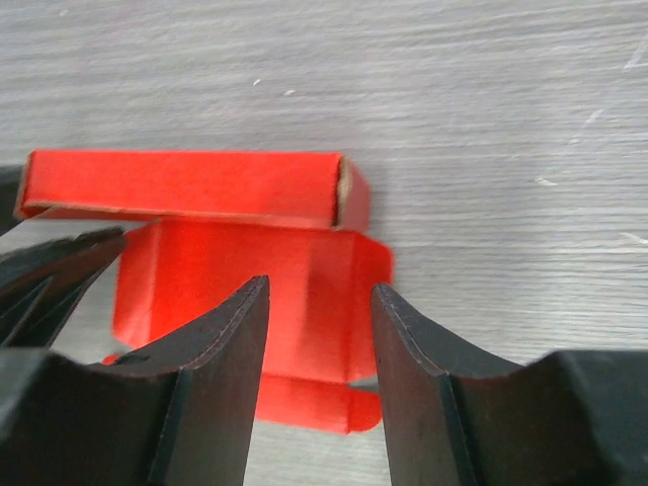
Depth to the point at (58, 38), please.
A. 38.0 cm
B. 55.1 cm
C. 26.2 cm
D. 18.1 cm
C
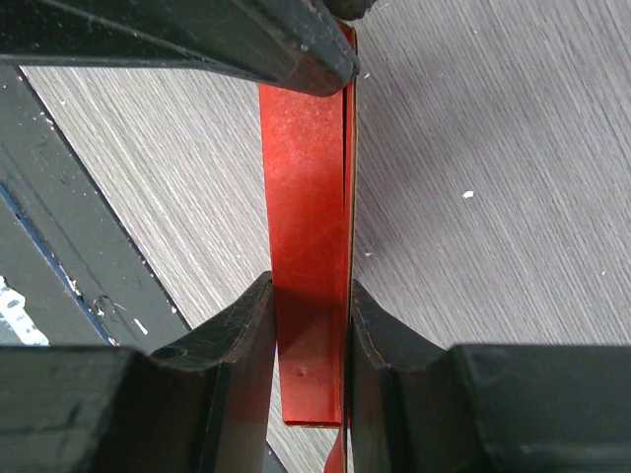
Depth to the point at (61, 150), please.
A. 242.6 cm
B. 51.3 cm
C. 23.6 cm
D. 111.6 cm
C
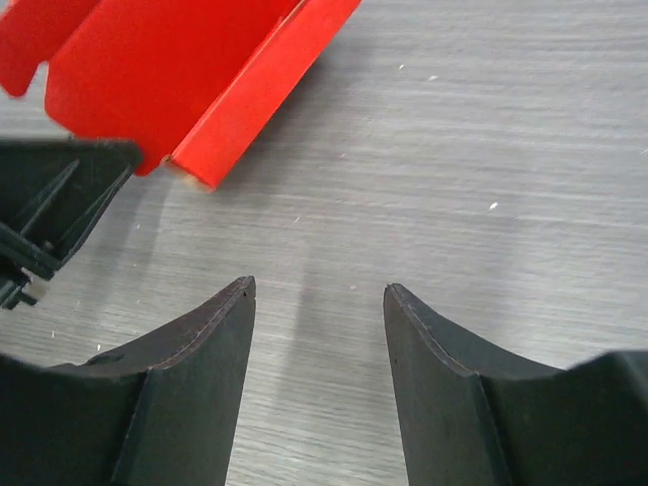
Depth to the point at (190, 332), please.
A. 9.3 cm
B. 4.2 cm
A
